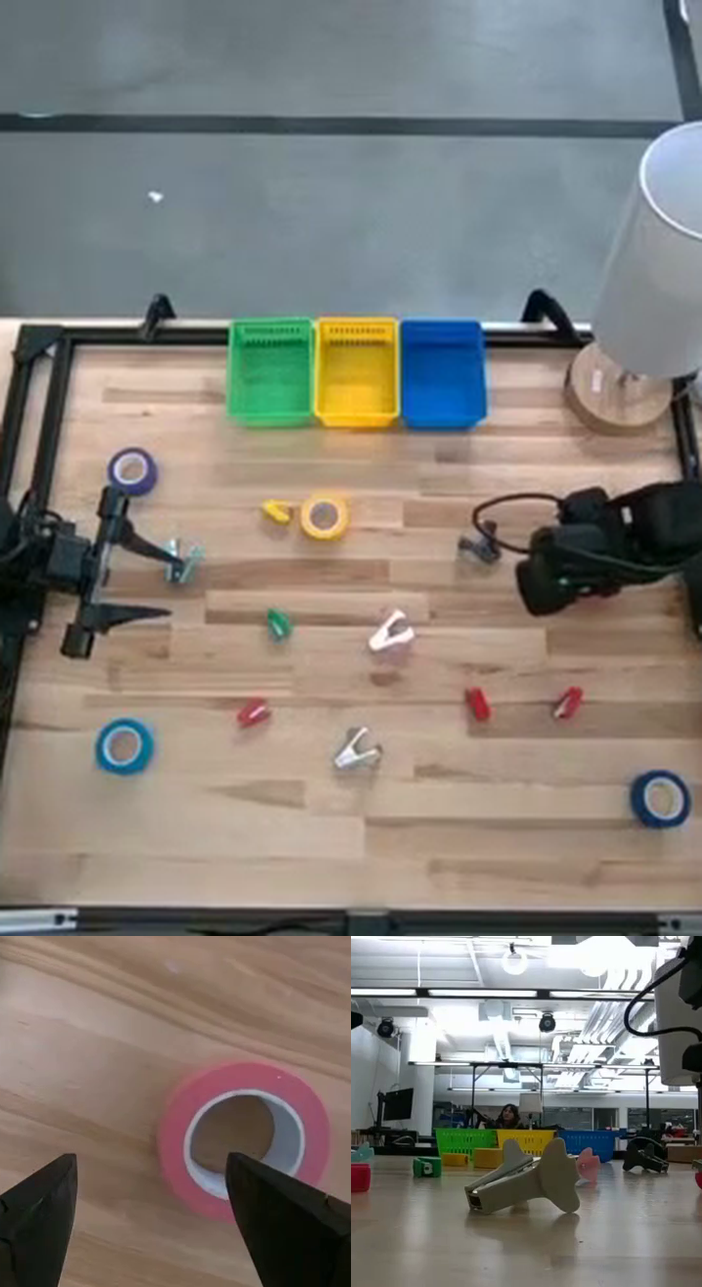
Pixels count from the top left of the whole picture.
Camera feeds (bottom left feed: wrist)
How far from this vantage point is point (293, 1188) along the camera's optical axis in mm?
83

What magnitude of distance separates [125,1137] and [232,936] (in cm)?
9.1

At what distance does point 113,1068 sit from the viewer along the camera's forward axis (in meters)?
0.14

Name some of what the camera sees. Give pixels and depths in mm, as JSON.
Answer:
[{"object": "pink tape roll", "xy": [243, 1138], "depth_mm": 150}]

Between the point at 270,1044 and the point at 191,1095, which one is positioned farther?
the point at 270,1044

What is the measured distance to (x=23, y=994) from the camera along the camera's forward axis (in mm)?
131

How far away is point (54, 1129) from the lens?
14.2cm

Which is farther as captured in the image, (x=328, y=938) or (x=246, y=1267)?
(x=246, y=1267)

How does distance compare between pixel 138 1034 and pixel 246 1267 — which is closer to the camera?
pixel 138 1034

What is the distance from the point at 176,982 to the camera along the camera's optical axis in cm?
13.6

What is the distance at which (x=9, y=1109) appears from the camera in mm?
138

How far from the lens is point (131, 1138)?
0.477 ft

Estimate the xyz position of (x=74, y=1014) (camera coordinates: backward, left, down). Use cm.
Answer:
(-13.4, 4.1, -4.0)

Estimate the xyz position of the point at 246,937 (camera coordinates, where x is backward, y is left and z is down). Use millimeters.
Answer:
(-136, -27, -68)

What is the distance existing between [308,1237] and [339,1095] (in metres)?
0.09

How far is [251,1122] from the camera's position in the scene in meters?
0.15

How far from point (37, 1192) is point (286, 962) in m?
0.12

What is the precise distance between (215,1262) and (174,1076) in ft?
0.28
